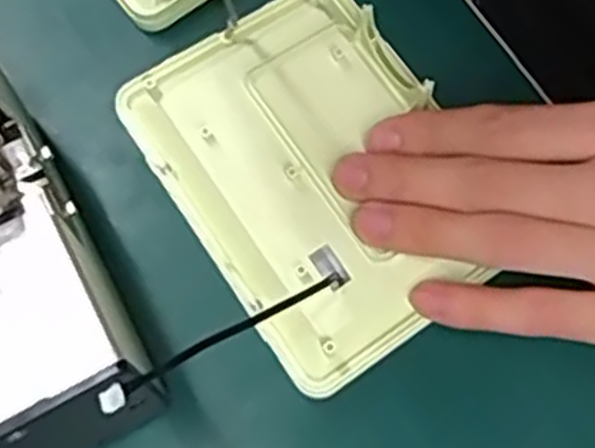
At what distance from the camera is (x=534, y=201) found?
0.286 m

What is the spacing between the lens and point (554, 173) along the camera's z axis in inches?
11.25

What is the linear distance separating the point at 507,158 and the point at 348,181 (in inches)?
2.20

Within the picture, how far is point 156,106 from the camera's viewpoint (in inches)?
13.00

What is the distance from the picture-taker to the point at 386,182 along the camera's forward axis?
0.304 metres

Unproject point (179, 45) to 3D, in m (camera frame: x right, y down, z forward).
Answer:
(-0.046, -0.071, 0.356)

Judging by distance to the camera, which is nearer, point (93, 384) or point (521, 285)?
point (93, 384)

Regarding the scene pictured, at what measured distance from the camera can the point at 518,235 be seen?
0.286 m

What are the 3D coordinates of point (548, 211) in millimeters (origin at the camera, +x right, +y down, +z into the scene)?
(82, -4, 285)

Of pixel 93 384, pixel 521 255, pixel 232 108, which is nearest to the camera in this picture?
pixel 93 384

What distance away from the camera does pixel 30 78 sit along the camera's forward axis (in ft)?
1.157

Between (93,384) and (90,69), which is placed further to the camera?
(90,69)

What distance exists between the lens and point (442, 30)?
1.209 ft

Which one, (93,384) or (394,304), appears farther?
(394,304)

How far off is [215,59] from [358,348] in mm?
120

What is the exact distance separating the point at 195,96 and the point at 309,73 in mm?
43

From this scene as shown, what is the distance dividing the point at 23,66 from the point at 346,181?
13.8 cm

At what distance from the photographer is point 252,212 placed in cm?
31.3

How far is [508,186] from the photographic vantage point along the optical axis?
0.945 feet

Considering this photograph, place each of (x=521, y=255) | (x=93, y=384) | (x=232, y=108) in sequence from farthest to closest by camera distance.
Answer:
1. (x=232, y=108)
2. (x=521, y=255)
3. (x=93, y=384)

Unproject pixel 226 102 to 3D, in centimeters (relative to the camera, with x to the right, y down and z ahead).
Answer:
(-2.5, -4.5, 32.6)

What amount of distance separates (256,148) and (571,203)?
112mm

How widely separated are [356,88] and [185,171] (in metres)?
0.069
